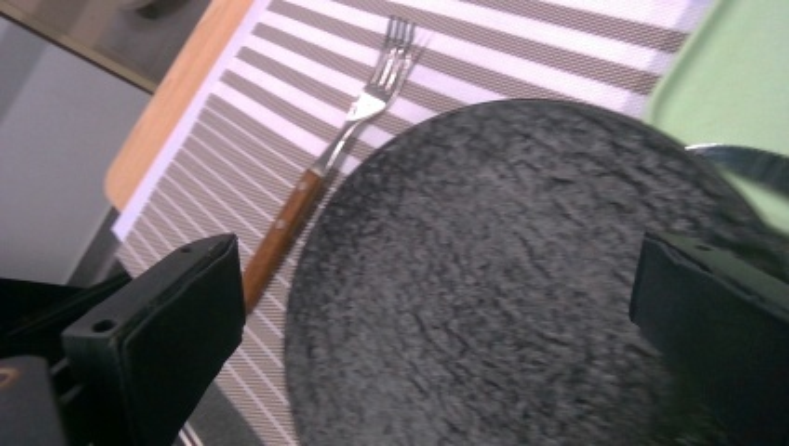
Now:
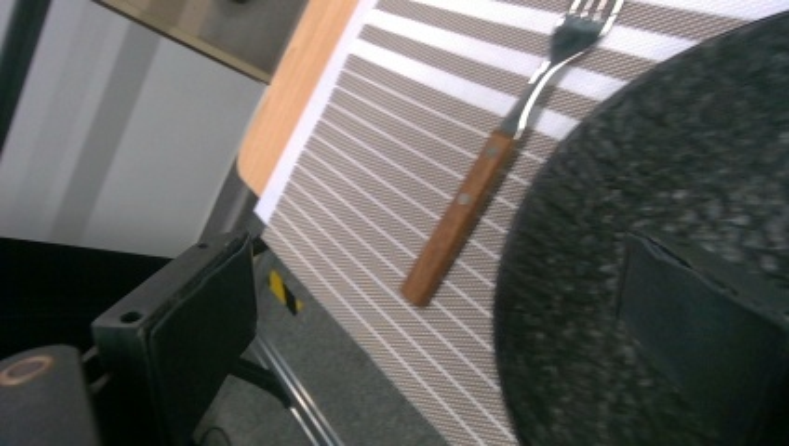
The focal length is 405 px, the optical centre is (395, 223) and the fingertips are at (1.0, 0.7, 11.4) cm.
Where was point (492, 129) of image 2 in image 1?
[308, 167]
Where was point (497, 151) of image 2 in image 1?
[308, 185]
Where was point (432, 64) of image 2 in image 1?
[274, 110]
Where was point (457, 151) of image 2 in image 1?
[285, 184]
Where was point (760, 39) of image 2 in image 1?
[474, 115]
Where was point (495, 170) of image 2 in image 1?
[306, 200]
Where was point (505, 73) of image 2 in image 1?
[325, 124]
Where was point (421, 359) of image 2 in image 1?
[240, 361]
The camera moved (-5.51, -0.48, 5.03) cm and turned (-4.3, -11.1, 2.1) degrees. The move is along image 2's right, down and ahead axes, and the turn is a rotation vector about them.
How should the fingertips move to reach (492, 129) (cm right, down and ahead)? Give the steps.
Same point in image 1: (308, 167)
Lens distortion: small
Without the rotation = (308, 167) rotated by (4.3, 11.1, -2.1) degrees = (385, 139)
Parallax in x = 385 - 492 = -107 px
Pixels from centre = 385 - 395 = -10 px
Depth = (focal length * move right - pixels from centre * move ahead) / parallax = (405 * (-5.51) - (-10) * 5.03) / (-107) = (-2231.55 - (-50.3)) / (-107) = -2181.25 / (-107) = 20.4 cm
Right of the camera = (x - centre x) * depth / focal length = (492 - 395) * 20.4 / 405 = 4.9 cm
Down from the camera = (y - centre y) * depth / focal length = (129 - 223) * 20.4 / 405 = -4.7 cm
Offset = (right, down, depth) - fingertips = (4.9, -4.7, 20.4) - (1.0, 0.7, 11.4) = (3.9, -5.4, 9.0) cm
Between the fingers? no
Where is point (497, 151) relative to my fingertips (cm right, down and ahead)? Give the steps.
Same point in image 1: (308, 185)
Lens distortion: small
Without the rotation = (308, 185) rotated by (4.3, 11.1, -2.1) degrees = (385, 157)
Parallax in x = 385 - 497 = -112 px
Pixels from centre = 385 - 395 = -10 px
Depth = (focal length * move right - pixels from centre * move ahead) / parallax = (405 * (-5.51) - (-10) * 5.03) / (-112) = (-2231.55 - (-50.3)) / (-112) = -2181.25 / (-112) = 19.5 cm
Right of the camera = (x - centre x) * depth / focal length = (497 - 395) * 19.5 / 405 = 4.9 cm
Down from the camera = (y - centre y) * depth / focal length = (151 - 223) * 19.5 / 405 = -3.5 cm
Offset = (right, down, depth) - fingertips = (4.9, -3.5, 19.5) - (1.0, 0.7, 11.4) = (3.9, -4.2, 8.1) cm
Between the fingers? no
